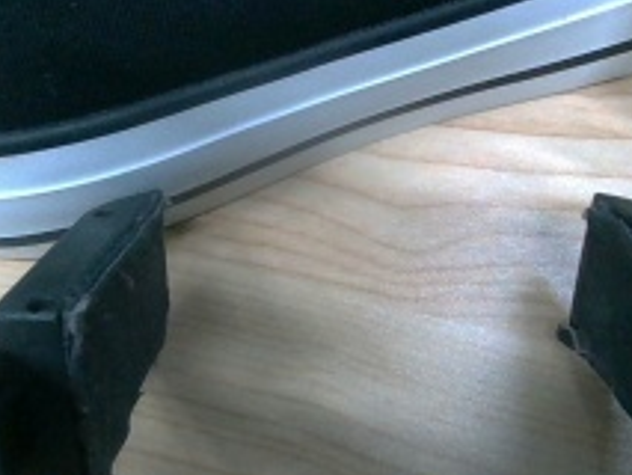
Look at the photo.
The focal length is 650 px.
Which of the spot at pixel (330, 393) and the spot at pixel (102, 428) is at the greater distance from the camera?
(A) the spot at pixel (330, 393)
(B) the spot at pixel (102, 428)
A
In the actual world, the spot at pixel (126, 452) is how far from the spot at pixel (529, 283)?
(A) 16.8 centimetres
(B) 7.1 centimetres
(C) 10.9 centimetres
B
Estimate how far from the lens the spot at pixel (126, 452) is.
(A) 6.5 centimetres
(B) 4.3 centimetres
(C) 2.9 centimetres
(D) 9.9 centimetres
D
What's the range from the camera to the spot at pixel (479, 428)?
(A) 4.9 centimetres
(B) 1.2 centimetres
(C) 10.1 centimetres
(D) 2.4 centimetres
C
What's the depth to the spot at pixel (99, 16)?
(A) 4.3 centimetres
(B) 14.3 centimetres
(C) 2.3 centimetres
(D) 7.8 centimetres
D
Let me know the depth of the spot at pixel (226, 434).
(A) 15.2 centimetres
(B) 10.0 centimetres
B
Please estimate how far the spot at pixel (479, 428) lies from the spot at pixel (102, 428).
(A) 8.5 centimetres
(B) 5.8 centimetres
B
